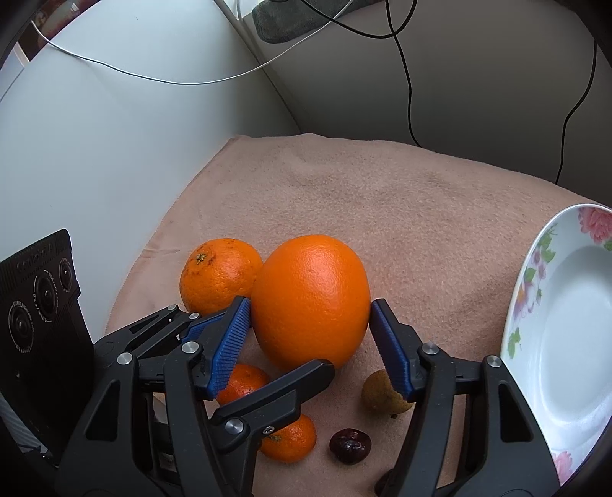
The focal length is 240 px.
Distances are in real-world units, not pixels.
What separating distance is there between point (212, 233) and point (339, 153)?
167 millimetres

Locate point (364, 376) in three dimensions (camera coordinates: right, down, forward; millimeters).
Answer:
(34, 81, 122)

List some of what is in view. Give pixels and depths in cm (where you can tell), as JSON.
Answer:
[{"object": "dark red fruit", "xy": [350, 445]}, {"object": "floral white plate", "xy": [565, 337]}, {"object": "pink towel", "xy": [382, 199], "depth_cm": 17.9}, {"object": "brown longan", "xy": [382, 393], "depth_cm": 9.4}, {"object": "large smooth orange", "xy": [312, 298], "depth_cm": 9.8}]

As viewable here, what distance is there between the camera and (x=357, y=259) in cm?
11.7

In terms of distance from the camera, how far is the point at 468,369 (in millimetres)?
63

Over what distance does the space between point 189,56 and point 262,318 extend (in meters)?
0.40

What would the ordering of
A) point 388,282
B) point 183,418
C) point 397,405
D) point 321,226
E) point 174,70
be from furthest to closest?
point 174,70 > point 321,226 > point 388,282 > point 397,405 > point 183,418

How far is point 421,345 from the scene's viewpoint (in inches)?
2.99

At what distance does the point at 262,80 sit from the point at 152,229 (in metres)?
0.34

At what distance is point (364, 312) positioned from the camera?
0.11 metres

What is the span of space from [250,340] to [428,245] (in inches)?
5.85

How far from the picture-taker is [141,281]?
279 millimetres

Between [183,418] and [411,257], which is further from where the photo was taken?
[411,257]

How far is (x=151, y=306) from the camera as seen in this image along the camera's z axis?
24.3 cm

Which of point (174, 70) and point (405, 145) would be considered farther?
point (174, 70)

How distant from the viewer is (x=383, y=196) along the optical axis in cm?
18.0

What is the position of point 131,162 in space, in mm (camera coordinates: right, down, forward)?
(-253, -115, 255)

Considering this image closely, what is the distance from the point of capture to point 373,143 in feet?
0.71
